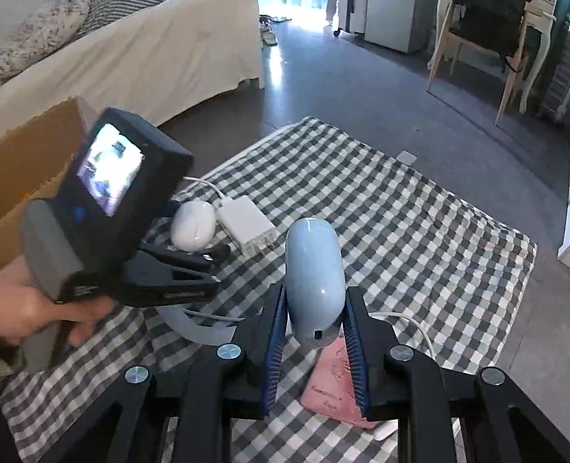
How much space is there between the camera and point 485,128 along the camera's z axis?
1.255m

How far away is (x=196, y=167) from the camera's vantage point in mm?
1181

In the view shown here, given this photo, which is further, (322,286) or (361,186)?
(361,186)

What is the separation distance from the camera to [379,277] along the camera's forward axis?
26.4 centimetres

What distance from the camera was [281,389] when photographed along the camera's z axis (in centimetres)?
20.9

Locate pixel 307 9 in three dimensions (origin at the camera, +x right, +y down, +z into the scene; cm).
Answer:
(18.0, -233.5, 260.6)

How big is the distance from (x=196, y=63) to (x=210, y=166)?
1.578 feet

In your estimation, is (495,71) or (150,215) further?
(495,71)

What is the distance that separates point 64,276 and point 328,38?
2592mm

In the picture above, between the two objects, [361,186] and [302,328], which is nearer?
[302,328]

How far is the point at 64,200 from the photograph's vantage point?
0.536ft

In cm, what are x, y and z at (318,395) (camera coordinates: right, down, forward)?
(2.1, 11.9, 19.8)

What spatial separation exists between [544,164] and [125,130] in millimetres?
1667

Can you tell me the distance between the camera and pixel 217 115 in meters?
1.410

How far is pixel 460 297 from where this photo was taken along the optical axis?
0.241 m

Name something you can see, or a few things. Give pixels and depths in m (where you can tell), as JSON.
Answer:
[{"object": "sofa", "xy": [141, 45], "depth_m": 0.935}, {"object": "cardboard box", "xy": [16, 179]}, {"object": "pink packet", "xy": [340, 382], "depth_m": 0.202}, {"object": "chair", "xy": [489, 25], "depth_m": 0.925}]

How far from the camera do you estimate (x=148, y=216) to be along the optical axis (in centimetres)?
16.0

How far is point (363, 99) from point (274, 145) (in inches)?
49.90
